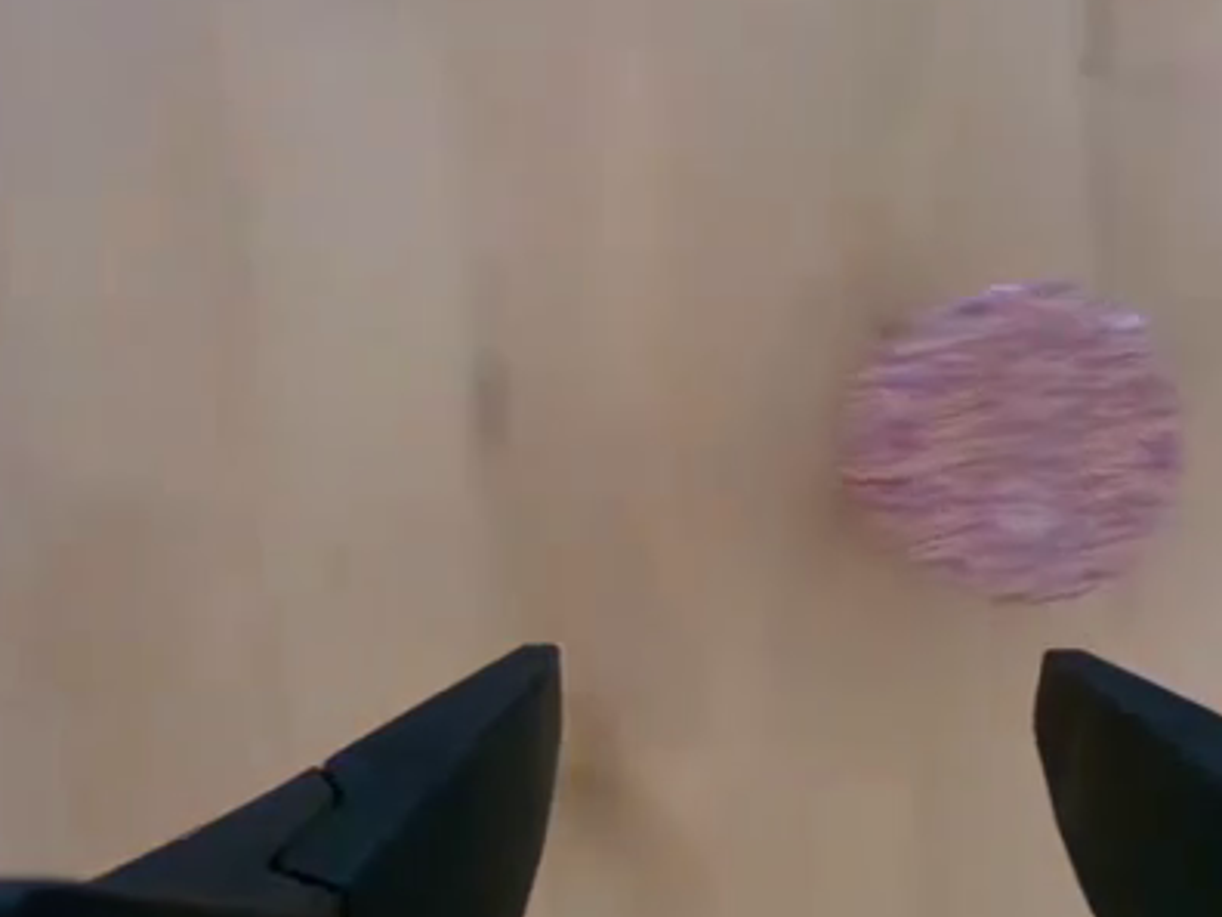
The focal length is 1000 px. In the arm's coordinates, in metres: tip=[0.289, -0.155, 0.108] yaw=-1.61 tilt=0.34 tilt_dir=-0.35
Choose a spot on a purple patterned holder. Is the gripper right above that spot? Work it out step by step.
Purple patterned holder: at (1013, 418)
Where the gripper would land: (694, 586)
Error right in the image ≈ 0.056 m
Error up in the image ≈ 0.035 m
Image right, in the arm's axes = (cos(yaw), sin(yaw)) = (cos(-1.61), sin(-1.61)) = (-0.039, -0.999)
Image up, in the arm's axes = (-sin(yaw), cos(yaw)) = (0.999, -0.039)
Move = error right × image right + error up × image up = 0.056 × (-0.039, -0.999) + 0.035 × (0.999, -0.039) = (0.033, -0.057) m
Target = tip + move = (0.289, -0.155) + (0.033, -0.057) = (0.322, -0.212) m
Distance to move = √(0.033² + (-0.057)²) = 0.066 m
Lined up (within 0.02 m)? 0.066 ≥ 0.02, so no
